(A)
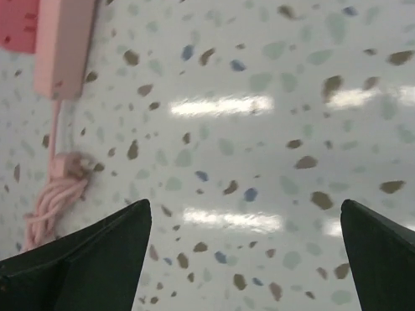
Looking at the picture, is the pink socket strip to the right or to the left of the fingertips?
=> left
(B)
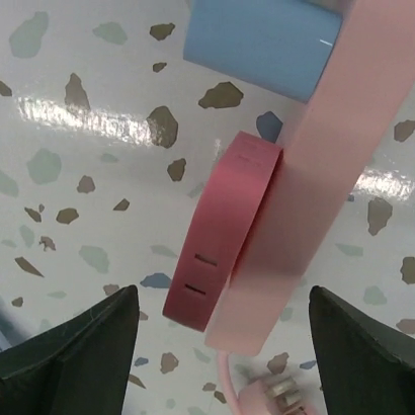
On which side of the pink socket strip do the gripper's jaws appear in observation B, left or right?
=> left
